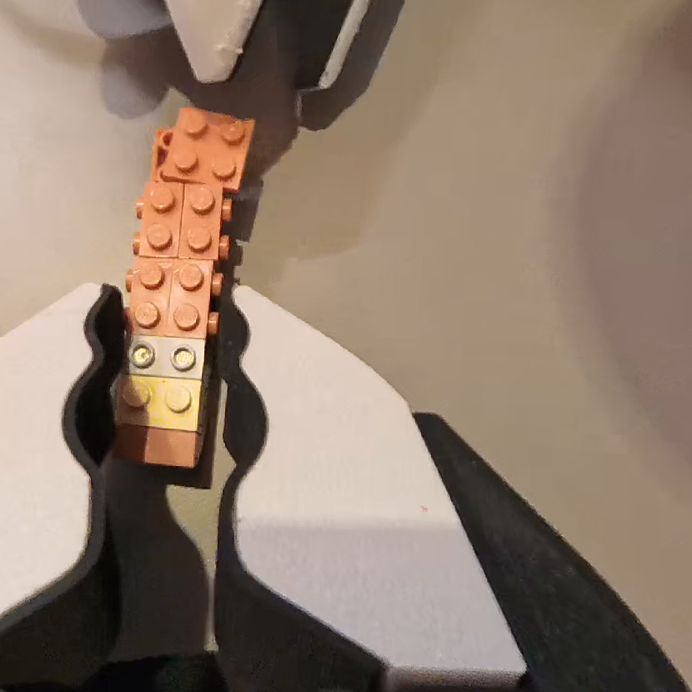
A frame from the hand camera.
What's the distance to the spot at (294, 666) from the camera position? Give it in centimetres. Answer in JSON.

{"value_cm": 6.8}

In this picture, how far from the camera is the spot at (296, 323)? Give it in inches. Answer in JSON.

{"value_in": 4.5}

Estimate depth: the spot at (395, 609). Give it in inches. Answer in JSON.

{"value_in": 2.8}

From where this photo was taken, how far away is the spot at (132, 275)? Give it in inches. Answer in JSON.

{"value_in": 5.0}

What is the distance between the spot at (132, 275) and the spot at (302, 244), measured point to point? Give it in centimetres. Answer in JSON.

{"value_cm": 4.4}

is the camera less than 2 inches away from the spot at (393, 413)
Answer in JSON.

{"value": false}

